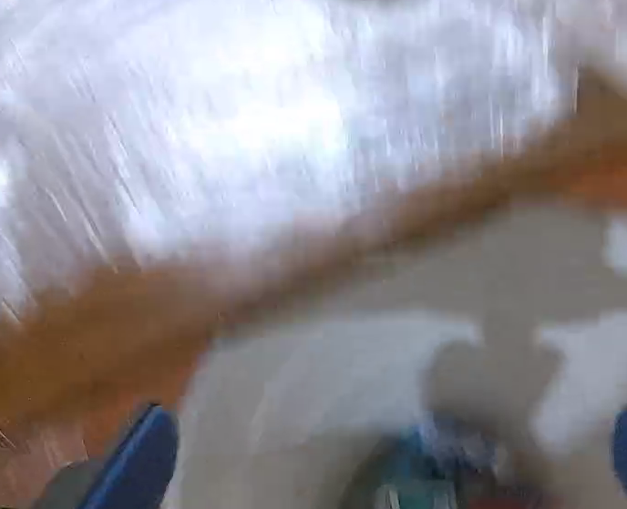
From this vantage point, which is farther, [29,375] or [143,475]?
[29,375]

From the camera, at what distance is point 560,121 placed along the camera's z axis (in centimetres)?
14.6

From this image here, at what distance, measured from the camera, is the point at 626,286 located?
0.706 ft

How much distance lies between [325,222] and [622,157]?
86mm

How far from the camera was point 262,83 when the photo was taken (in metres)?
0.165

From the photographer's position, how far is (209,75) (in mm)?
171

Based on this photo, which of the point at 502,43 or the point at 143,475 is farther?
the point at 502,43

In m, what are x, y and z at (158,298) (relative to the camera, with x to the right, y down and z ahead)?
(-0.036, 0.010, 0.126)

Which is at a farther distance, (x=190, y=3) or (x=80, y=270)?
(x=190, y=3)

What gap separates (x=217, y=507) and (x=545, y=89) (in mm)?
187

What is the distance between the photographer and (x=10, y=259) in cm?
13.6

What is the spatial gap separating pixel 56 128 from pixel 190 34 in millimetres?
58

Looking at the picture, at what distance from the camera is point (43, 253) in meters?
0.136

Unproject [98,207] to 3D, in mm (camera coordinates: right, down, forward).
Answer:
(-58, -13, 143)

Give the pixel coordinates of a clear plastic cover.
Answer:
(212,105)

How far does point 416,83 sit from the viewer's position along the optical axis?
16.0 centimetres

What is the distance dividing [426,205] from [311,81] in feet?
0.188

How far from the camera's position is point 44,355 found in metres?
0.120
